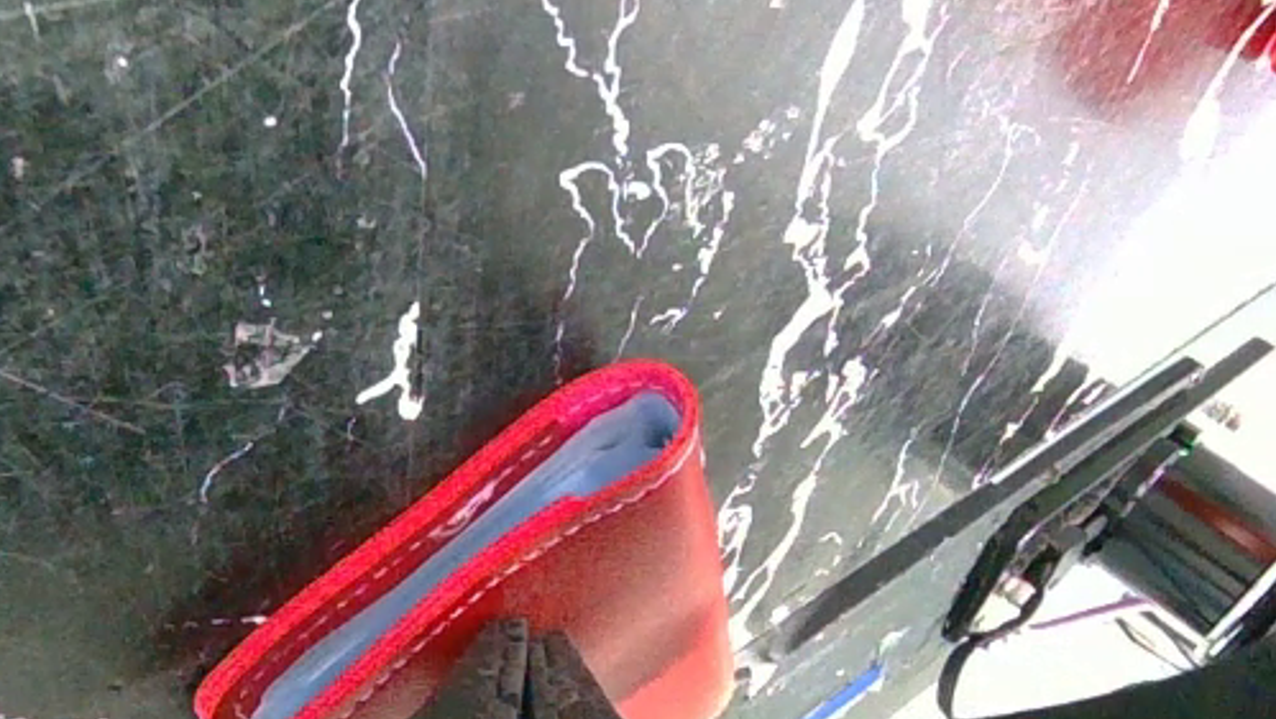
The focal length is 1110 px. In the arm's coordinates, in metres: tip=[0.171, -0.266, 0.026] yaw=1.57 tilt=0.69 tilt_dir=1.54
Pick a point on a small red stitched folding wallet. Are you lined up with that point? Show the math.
Small red stitched folding wallet: pixel (556, 538)
Where the gripper would land if it went straight down: (455, 572)
Gap right in the image: about 0.005 m
Gap up in the image: about 0.019 m
Image right, in the arm's axes = (cos(yaw), sin(yaw)) = (cos(1.57), sin(1.57)) = (0.001, 1.000)
Image up, in the arm's axes = (-sin(yaw), cos(yaw)) = (-1.000, 0.001)
Move = gap right * image right + gap up * image up = 0.005 * (0.001, 1.000) + 0.019 * (-1.000, 0.001) = (-0.019, 0.005) m
Target = tip + move = (0.171, -0.266) + (-0.019, 0.005) = (0.152, -0.261) m
Length of the move = sqrt((-0.019)^2 + 0.005^2) = 0.01965 m
Lined up (within 0.02 m)? 0.01965 < 0.02, so yes
